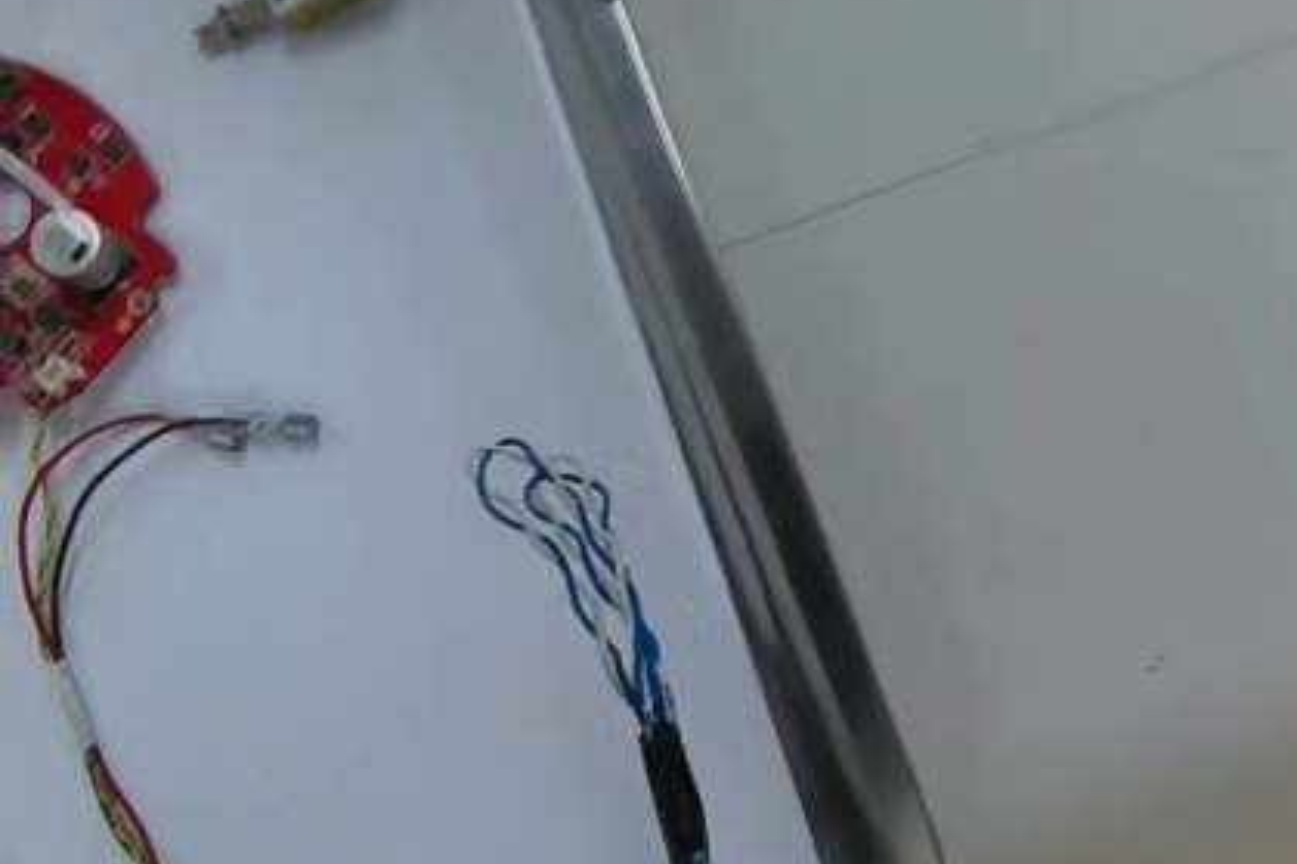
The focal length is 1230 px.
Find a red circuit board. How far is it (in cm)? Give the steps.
Location: (47, 144)
Edges: (88, 100), (88, 382)
Size in pixels = 382 − 100 = 282 px
Actual size ≈ 7.1 cm
Distance from the camera = focal length × actual size ÷ size in pixels = 1230 × 7.1 ÷ 282 = 31.0 cm
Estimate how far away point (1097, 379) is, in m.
0.313
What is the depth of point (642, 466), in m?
0.311
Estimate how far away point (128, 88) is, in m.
0.305
